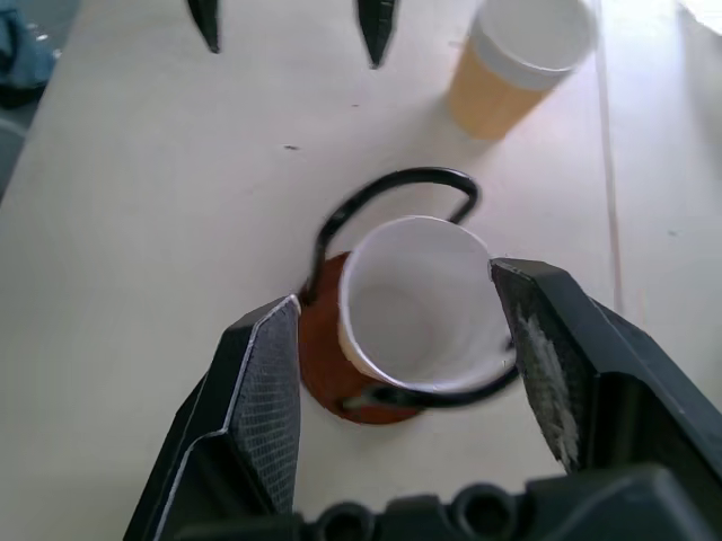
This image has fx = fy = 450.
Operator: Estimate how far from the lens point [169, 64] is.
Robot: 283 mm
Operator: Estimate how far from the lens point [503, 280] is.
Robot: 91 mm
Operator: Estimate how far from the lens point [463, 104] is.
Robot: 302 mm
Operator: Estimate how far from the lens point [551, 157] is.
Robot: 334 mm
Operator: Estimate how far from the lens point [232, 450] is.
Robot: 63 mm
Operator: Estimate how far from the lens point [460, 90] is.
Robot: 297 mm
